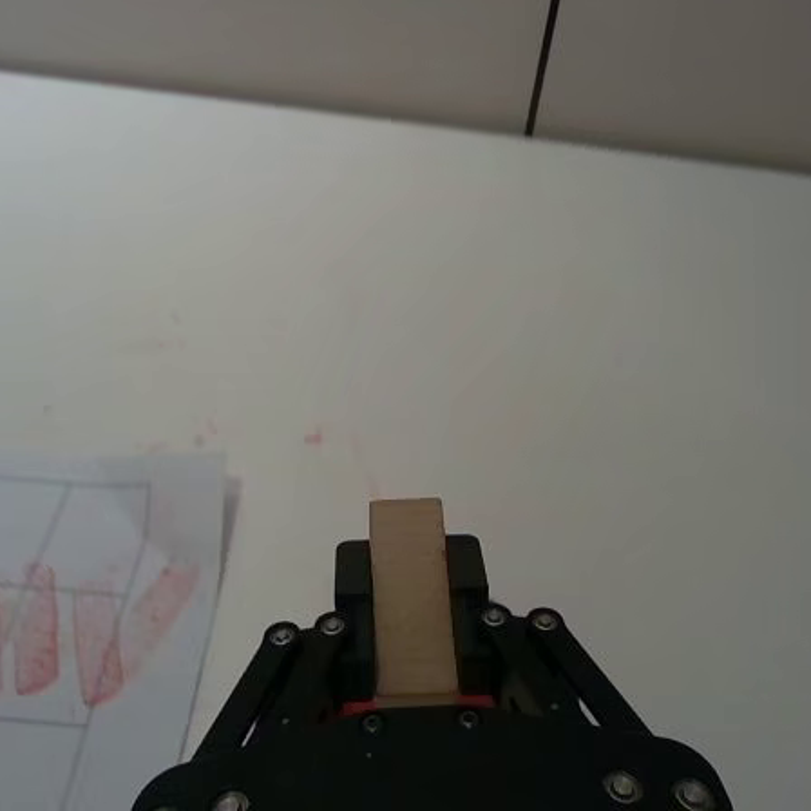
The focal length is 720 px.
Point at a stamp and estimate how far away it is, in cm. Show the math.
Pixel: (410, 618)
Endpoints: (374, 604), (450, 600)
Apparent size = sqrt((450 - 374)^2 + (604 - 600)^2) = 76 px
Real size: about 1.6 cm
Distance from the camera = focal length * real size / apparent size = 720 * 1.6 / 76 = 15.2 cm
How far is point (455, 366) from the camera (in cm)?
29.9
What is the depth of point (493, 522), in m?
0.26
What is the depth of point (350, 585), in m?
0.15
